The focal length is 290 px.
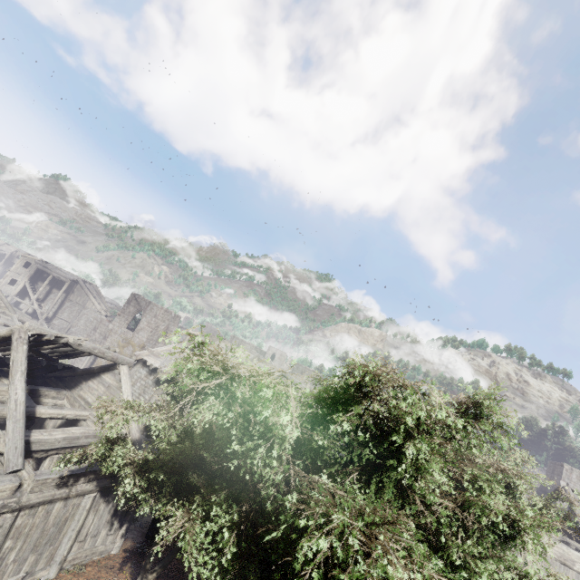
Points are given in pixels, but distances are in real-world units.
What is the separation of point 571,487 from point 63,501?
27.8 m

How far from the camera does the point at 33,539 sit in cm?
878

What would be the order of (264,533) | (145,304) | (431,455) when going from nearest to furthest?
(431,455), (264,533), (145,304)

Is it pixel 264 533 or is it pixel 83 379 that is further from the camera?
pixel 83 379

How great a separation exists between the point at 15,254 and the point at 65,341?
253 ft

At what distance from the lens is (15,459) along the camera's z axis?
849 centimetres

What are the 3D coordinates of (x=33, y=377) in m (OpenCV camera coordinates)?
(-13.77, 4.69, 15.55)

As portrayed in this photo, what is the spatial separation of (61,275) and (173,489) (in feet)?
154

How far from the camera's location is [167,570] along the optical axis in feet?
37.4

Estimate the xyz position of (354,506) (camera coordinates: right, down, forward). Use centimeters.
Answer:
(91, 304, 408)

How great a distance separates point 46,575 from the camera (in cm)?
939

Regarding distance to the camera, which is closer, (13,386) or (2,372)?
(13,386)

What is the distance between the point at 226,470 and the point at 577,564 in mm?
19174

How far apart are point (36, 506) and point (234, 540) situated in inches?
295

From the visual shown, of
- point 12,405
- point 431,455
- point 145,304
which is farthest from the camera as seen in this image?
point 145,304

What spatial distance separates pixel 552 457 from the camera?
63.3m

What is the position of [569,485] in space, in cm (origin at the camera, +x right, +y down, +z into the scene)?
(1815, 1268, 1883)

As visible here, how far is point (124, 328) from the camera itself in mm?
35438

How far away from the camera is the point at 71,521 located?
9711 mm

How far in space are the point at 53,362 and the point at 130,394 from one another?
177 inches

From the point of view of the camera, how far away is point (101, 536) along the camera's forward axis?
10.9m

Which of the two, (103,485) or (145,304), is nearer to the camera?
(103,485)

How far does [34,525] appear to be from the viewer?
8719 mm
